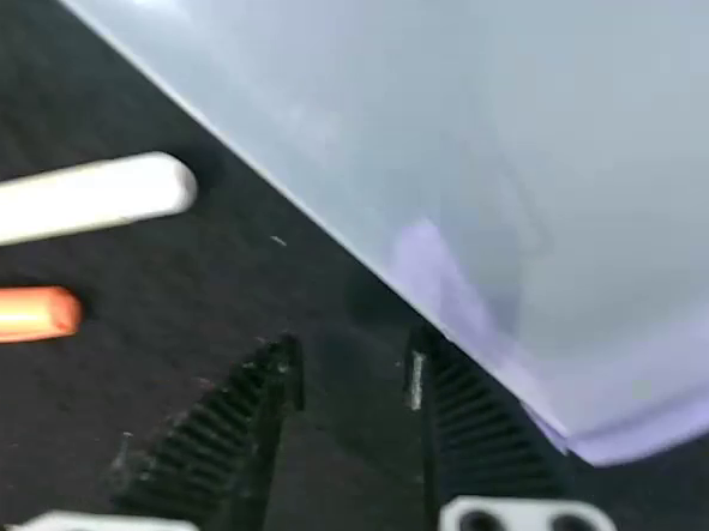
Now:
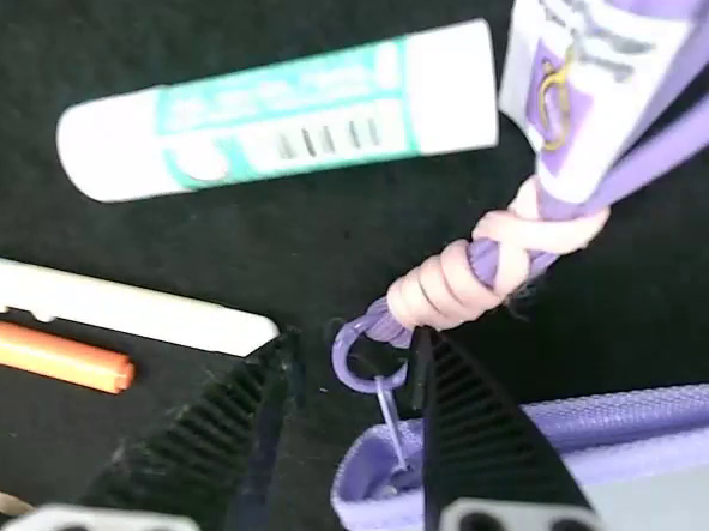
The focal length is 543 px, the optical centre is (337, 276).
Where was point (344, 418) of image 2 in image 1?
[321, 278]
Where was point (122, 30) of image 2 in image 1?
out of view
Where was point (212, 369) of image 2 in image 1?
[153, 267]
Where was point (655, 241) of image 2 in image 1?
out of view
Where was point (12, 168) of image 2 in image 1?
out of view
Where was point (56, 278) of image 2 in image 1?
out of view
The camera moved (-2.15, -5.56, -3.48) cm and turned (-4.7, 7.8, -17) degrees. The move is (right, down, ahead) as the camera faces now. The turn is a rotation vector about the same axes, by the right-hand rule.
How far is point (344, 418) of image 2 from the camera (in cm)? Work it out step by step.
In image 1: (321, 278)
Lens distortion: small
With the camera's turn undone = (321, 278) rotated by (4.7, -7.8, 17) degrees = (254, 218)
Shift in y = 218 - 418 = -200 px
Pixels from centre = 218 - 276 = -58 px
Depth = (focal length * move down - pixels from centre * move ahead) / shift = (543 * (-5.56) - (-58) * (-3.48)) / (-200) = (-3019.08 - 201.84) / (-200) = -3220.92 / (-200) = 16.1 cm
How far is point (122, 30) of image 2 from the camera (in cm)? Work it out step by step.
In image 1: out of view, so can't triangulate
Depth ~ 11.2 cm
